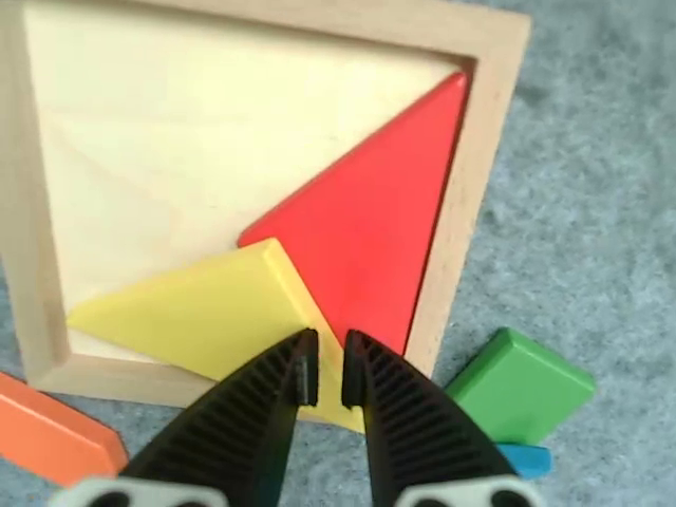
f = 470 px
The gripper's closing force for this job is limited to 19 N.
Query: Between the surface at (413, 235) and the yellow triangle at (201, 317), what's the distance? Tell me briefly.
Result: Roughly 61 mm in a straight line.
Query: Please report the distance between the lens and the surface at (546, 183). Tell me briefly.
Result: About 124 mm from the camera.
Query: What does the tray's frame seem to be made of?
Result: The frame seems to be made of light-coloured wood.
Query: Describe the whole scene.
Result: A gripper with black ridged fingers reaches over a shallow framed tray holding brightly coloured puzzle pieces, with a yellow piece resting partly over the tray's edge. More colourful pieces lie outside the tray on a mottled grey surface.
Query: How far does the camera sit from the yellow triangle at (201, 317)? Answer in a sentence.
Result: It's about 130 mm away.
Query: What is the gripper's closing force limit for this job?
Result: The closing force limit is 19 N.
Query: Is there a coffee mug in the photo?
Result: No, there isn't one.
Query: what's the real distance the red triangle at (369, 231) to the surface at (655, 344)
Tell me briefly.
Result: Close to 97 mm.
